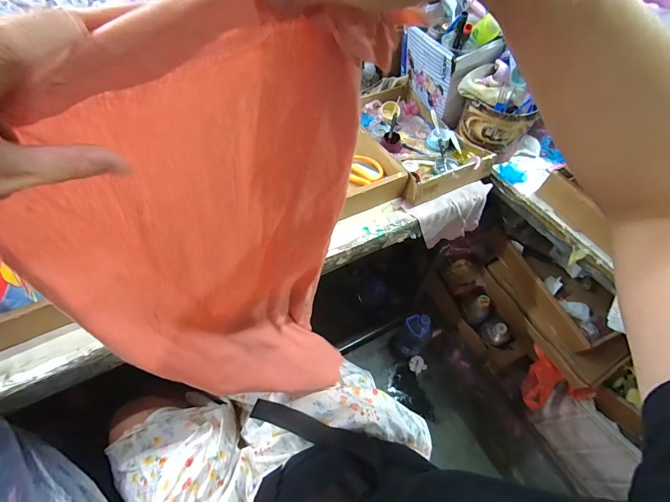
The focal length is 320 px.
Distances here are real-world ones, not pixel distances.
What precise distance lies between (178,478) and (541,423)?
1030 mm

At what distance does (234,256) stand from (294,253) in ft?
0.24

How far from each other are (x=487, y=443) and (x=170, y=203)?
3.765 feet

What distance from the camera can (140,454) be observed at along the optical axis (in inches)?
18.71

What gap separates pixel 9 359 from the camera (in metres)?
0.41

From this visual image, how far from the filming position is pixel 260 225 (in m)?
0.36

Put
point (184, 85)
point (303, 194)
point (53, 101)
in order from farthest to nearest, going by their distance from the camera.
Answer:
point (303, 194)
point (184, 85)
point (53, 101)

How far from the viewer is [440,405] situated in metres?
1.06

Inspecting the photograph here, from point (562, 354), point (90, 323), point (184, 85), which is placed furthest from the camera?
point (562, 354)

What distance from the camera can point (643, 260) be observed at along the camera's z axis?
0.20 metres

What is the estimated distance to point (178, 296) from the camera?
0.34m

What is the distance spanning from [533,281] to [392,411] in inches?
20.63

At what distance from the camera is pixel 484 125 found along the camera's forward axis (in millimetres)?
613

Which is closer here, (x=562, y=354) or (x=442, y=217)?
(x=442, y=217)

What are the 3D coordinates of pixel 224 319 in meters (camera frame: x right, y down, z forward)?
(-0.152, 0.094, 0.439)

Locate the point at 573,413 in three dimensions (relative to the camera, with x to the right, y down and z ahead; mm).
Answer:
(637, 432, 854)

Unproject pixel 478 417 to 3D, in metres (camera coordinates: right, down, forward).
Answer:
(0.465, 0.541, 1.041)

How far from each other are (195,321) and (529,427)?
98.7 cm

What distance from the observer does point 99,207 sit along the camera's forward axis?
9.50 inches

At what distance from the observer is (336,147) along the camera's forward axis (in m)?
0.27

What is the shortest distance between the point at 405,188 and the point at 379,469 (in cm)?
43.2

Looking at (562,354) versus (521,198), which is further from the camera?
(562,354)

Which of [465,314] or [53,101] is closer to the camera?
[53,101]
